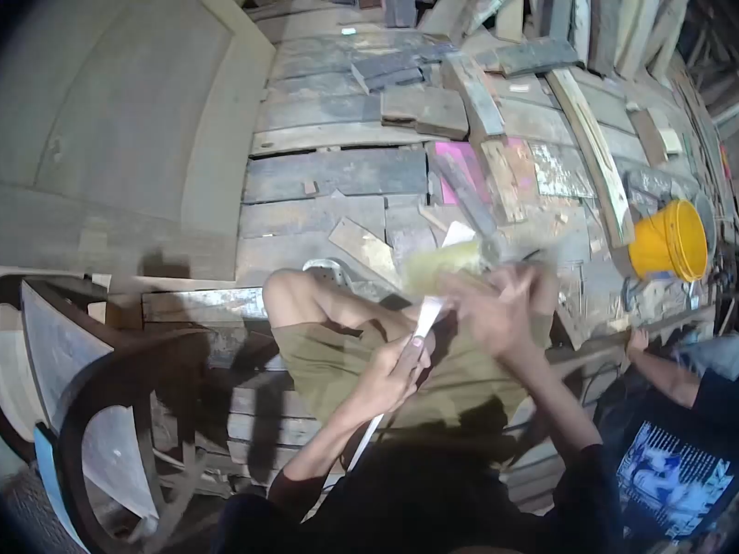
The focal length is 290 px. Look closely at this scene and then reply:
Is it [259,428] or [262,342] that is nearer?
[259,428]

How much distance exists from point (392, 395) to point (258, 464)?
1.790 ft

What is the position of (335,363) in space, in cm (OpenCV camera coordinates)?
(-5.8, 14.6, 46.5)

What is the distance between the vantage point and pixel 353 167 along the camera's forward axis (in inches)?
28.08

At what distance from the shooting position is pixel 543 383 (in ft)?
0.99

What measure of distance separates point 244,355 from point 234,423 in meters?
0.19

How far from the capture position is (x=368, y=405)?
298mm

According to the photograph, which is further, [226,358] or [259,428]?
[226,358]

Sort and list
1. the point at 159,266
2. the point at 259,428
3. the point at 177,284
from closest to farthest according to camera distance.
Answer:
the point at 159,266 < the point at 259,428 < the point at 177,284

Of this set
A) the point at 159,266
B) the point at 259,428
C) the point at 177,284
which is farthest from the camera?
the point at 177,284

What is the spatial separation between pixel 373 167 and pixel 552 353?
705 mm

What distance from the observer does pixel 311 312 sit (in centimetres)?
49.1

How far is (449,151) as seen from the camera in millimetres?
707

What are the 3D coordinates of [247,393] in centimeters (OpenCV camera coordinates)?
(-28.3, 26.9, 57.6)

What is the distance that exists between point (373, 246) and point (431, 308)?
38.7 cm

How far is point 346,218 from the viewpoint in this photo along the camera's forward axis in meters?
0.70

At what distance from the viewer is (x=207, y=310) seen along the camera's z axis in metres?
0.69

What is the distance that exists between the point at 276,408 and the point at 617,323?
1071mm

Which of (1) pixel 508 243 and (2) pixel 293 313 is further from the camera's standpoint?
(1) pixel 508 243

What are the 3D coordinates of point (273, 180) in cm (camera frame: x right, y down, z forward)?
(-26.5, -26.2, 71.3)

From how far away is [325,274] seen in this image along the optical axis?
2.092 ft

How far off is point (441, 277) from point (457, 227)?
0.07 metres

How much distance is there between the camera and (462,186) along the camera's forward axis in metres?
0.69
